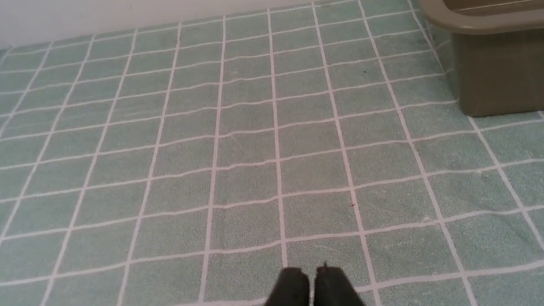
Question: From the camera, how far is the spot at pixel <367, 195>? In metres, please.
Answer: The spot at pixel <367, 195> sits about 0.320 m away.

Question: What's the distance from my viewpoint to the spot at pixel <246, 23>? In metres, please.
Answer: I'd estimate 0.538 m.

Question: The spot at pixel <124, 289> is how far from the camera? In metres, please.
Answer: That's 0.291 m.

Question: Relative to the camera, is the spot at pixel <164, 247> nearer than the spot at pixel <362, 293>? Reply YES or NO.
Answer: NO

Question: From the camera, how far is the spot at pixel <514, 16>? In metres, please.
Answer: Its depth is about 0.288 m.

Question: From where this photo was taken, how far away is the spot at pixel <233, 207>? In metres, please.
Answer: That's 0.330 m.

